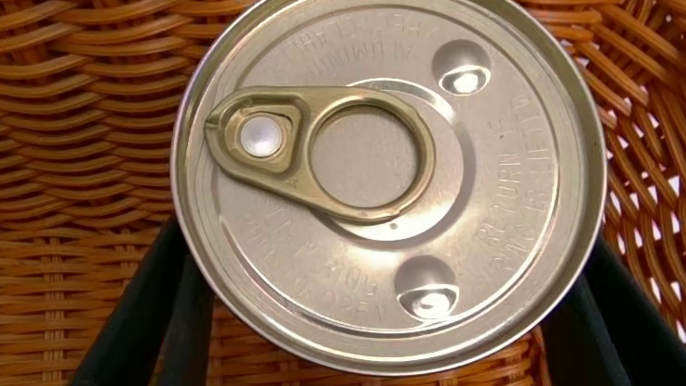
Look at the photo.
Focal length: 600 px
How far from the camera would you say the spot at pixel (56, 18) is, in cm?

I'd say 13.0 centimeters.

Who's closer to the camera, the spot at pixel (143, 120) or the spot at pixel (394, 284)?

Looks like the spot at pixel (394, 284).

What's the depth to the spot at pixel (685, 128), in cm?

It's roughly 14.8 centimeters from the lens.

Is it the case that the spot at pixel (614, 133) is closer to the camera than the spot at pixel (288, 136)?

No.

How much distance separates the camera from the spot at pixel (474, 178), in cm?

9.9 centimeters.

